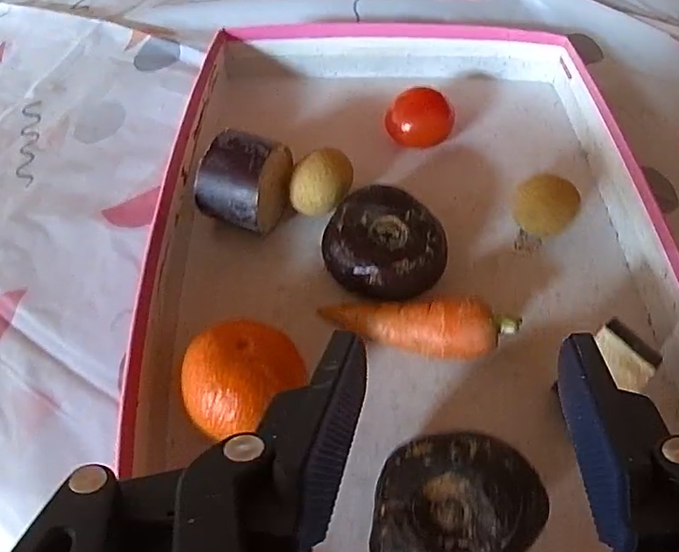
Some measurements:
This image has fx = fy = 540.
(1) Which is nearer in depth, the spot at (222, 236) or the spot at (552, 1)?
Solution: From the camera's viewpoint, the closer of the spot at (222, 236) and the spot at (552, 1) is the spot at (222, 236).
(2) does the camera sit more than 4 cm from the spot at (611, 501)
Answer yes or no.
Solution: Yes.
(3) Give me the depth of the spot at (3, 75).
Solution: In camera coordinates, the spot at (3, 75) has a depth of 28.7 cm.
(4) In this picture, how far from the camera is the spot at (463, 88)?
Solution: The depth at the spot at (463, 88) is 25.9 cm.
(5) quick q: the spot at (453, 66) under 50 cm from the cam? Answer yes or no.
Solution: Yes.
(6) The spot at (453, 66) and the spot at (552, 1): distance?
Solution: The estimated distance from the spot at (552, 1) to the spot at (453, 66) is 10.4 cm.
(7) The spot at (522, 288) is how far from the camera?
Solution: Seen from the camera, the spot at (522, 288) lies at a depth of 19.5 cm.
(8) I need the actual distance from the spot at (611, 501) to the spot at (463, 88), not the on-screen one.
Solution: The spot at (611, 501) and the spot at (463, 88) are 23.2 cm apart.
